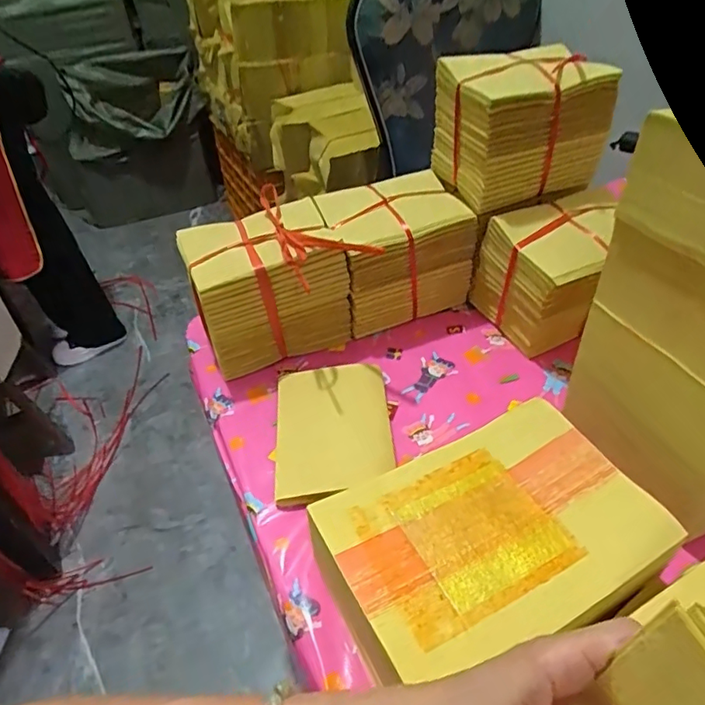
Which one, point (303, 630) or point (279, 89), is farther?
point (279, 89)

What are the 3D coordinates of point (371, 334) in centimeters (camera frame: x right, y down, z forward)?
(2.3, -2.2, 67.0)

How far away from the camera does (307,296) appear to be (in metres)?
0.600

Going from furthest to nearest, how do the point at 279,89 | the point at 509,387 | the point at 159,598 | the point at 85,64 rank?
1. the point at 85,64
2. the point at 279,89
3. the point at 159,598
4. the point at 509,387

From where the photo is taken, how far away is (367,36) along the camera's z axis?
108.5cm

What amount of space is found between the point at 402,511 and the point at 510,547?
0.274 ft

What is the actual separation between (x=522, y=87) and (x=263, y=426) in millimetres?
436

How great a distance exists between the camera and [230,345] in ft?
1.959

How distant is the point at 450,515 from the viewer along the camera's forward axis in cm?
42.2

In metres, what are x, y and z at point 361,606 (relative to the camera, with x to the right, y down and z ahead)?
(0.006, 0.172, 0.368)

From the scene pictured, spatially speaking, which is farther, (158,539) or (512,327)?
(158,539)

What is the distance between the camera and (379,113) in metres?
1.271

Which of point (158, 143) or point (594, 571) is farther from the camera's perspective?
point (158, 143)

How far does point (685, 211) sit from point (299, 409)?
388mm

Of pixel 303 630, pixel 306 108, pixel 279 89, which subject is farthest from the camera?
pixel 279 89

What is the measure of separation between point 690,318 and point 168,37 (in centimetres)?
268.9

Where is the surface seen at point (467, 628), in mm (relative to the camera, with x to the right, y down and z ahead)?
(76, 183, 361)

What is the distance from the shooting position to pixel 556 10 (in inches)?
51.13

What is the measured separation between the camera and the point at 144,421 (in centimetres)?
154.5

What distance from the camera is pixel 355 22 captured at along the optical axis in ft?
3.470

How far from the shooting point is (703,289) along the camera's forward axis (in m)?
0.368

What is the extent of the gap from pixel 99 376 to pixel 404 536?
5.255ft

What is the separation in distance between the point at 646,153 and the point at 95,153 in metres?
2.202
